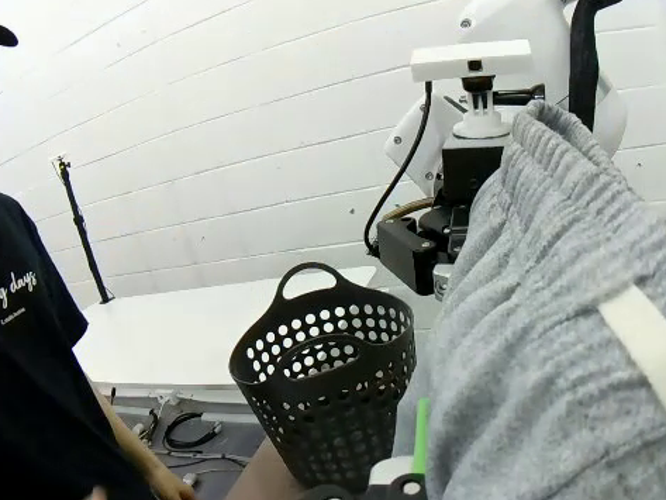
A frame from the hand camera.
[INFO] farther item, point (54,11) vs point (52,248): point (52,248)
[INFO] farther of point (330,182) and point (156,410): point (156,410)
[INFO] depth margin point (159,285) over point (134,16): 34 centimetres
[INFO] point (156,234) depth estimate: 205 centimetres
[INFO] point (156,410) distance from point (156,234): 91 centimetres
